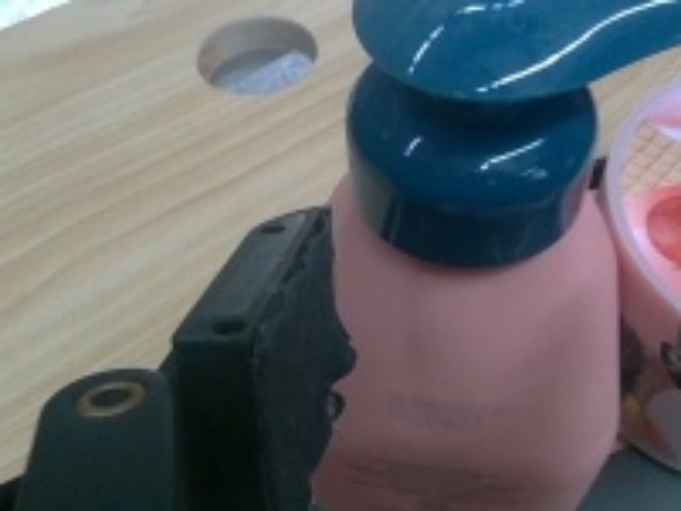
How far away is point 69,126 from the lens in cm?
29.9

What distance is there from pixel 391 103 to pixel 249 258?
3.1cm

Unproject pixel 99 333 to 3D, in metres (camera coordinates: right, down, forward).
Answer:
(-0.074, 0.024, 0.243)

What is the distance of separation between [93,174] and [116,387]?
22.4 cm

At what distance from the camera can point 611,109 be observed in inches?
11.05

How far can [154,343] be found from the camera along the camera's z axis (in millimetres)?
239

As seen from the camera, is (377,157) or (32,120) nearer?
(377,157)

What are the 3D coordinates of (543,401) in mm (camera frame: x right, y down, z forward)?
(36, 25, 125)

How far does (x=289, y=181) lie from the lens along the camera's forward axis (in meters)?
0.274

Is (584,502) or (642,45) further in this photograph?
(584,502)

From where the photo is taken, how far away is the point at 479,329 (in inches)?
4.64

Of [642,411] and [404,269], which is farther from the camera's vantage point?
[642,411]

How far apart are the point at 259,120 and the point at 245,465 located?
0.753ft

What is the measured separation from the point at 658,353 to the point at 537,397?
5.5 cm

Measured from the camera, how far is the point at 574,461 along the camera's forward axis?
134 mm

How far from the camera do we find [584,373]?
0.128 m

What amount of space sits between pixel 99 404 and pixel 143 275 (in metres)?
0.186

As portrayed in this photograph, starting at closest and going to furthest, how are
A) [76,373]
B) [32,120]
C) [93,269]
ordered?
[76,373] → [93,269] → [32,120]

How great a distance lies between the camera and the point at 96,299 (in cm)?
25.1

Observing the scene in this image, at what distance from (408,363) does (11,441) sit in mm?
157

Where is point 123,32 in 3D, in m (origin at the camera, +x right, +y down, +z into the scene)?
(-0.092, -0.097, 0.331)

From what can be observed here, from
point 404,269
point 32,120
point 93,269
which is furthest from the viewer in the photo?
point 32,120

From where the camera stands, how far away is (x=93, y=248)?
0.263 m
